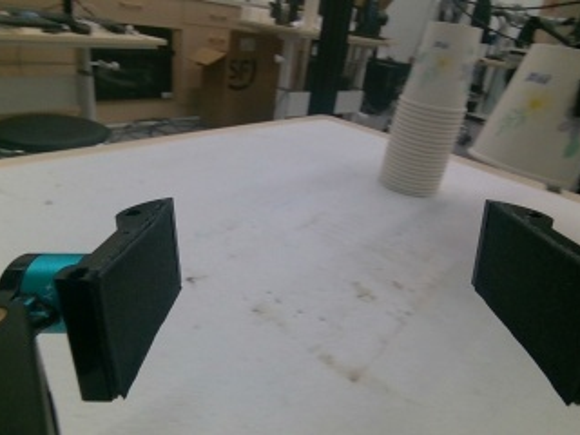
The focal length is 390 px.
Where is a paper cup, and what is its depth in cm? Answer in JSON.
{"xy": [533, 140], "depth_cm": 26.4}
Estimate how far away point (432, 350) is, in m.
0.23
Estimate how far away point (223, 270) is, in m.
0.27
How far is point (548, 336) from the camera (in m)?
0.08
